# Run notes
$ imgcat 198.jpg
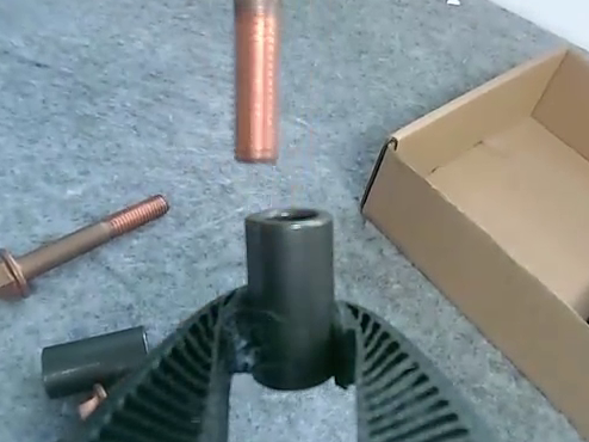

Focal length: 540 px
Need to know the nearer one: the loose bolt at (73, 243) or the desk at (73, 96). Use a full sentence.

Between the loose bolt at (73, 243) and the desk at (73, 96), the one closer to the camera is the loose bolt.

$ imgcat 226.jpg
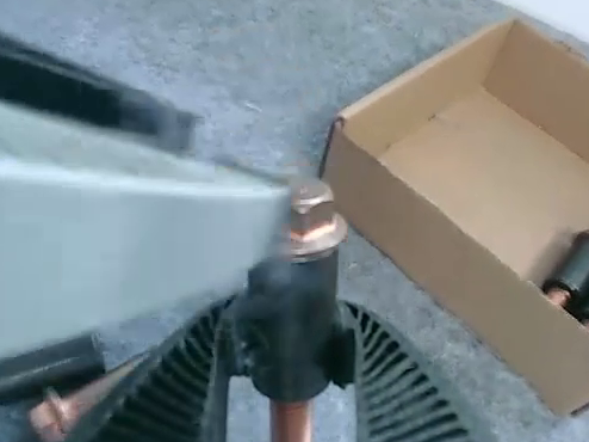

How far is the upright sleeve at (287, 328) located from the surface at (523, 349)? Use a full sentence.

The estimated distance from the surface at (523, 349) to the upright sleeve at (287, 328) is 14.6 cm.

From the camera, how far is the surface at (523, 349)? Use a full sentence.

The surface at (523, 349) has a depth from the camera of 21.2 cm.

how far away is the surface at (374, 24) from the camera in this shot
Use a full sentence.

Along the camera's viewing axis, the surface at (374, 24) is 36.9 cm out.

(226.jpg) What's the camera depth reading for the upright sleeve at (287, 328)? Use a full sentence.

Looking through the camera, the upright sleeve at (287, 328) is about 10.3 cm away.

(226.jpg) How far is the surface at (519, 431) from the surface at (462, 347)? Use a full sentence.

Measured in 3D, the distance from the surface at (519, 431) to the surface at (462, 347) is 3.8 cm.

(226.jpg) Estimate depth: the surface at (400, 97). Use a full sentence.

Along the camera's viewing axis, the surface at (400, 97) is 25.7 cm out.

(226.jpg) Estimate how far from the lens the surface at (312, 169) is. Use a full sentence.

Along the camera's viewing axis, the surface at (312, 169) is 27.7 cm out.

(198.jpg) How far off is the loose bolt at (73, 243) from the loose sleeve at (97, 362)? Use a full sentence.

The distance separating the loose sleeve at (97, 362) and the loose bolt at (73, 243) is roughly 5.4 cm.

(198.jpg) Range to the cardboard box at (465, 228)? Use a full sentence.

The camera's distance to the cardboard box at (465, 228) comes out to 21.2 cm.

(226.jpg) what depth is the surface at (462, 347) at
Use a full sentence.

The range from the camera to the surface at (462, 347) is 22.7 cm.

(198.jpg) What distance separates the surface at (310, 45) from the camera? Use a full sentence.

The z-distance from the camera to the surface at (310, 45) is 34.6 cm.

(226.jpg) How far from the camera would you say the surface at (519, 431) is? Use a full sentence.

Seen from the camera, the surface at (519, 431) lies at a depth of 20.9 cm.

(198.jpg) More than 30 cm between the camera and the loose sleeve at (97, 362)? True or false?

false

